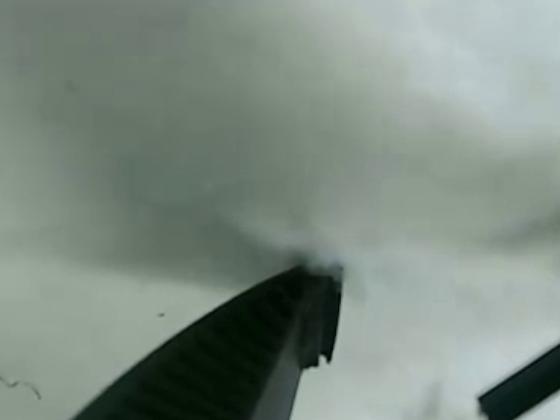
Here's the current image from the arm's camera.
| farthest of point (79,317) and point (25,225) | Point (79,317) |
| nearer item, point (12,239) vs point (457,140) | Point (457,140) |
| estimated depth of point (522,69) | 12 cm |
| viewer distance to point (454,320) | 18 cm |
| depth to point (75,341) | 21 cm |
